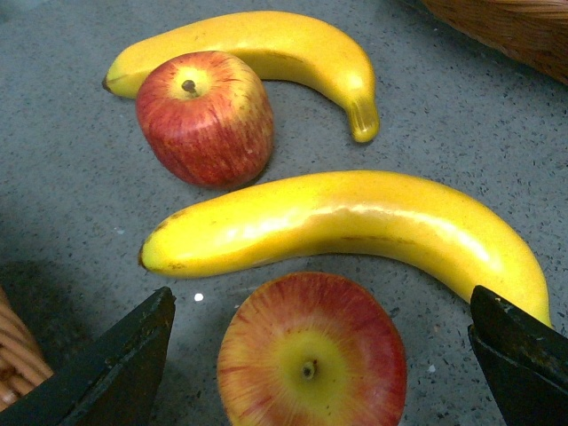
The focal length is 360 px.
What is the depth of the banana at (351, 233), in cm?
16.0
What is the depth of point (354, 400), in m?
0.103
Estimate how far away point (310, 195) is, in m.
0.164
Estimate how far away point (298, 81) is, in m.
0.239
